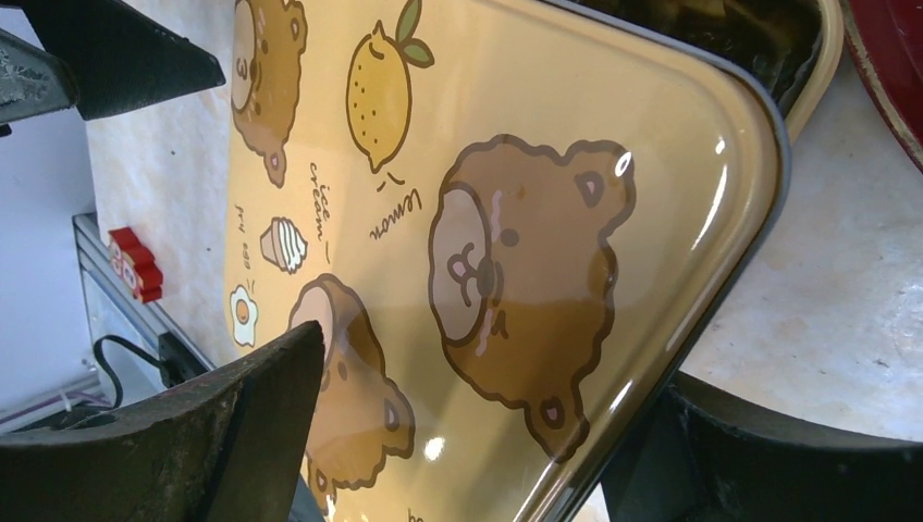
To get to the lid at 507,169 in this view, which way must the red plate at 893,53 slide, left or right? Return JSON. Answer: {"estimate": "left"}
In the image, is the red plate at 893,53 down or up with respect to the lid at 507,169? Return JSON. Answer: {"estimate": "up"}
